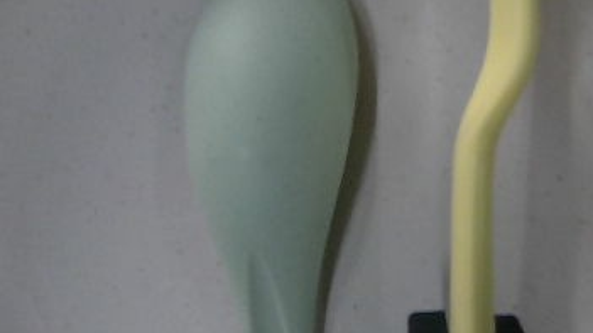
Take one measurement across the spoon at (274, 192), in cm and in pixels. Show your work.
Physical size ≈ 2.7 cm
Endpoints: (194, 183), (335, 200)
Apparent size = sqrt((335 - 194)^2 + (200 - 183)^2) = 142 px
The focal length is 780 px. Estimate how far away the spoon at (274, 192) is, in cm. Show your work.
Distance from the camera = focal length * physical size / apparent size = 780 * 2.7 / 142 = 14.8 cm
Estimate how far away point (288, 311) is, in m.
0.158
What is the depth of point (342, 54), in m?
0.150
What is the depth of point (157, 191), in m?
0.166
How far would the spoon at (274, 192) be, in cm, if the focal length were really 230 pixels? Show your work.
Distance from the camera = focal length * physical size / apparent size = 230 * 2.7 / 142 = 4.4 cm
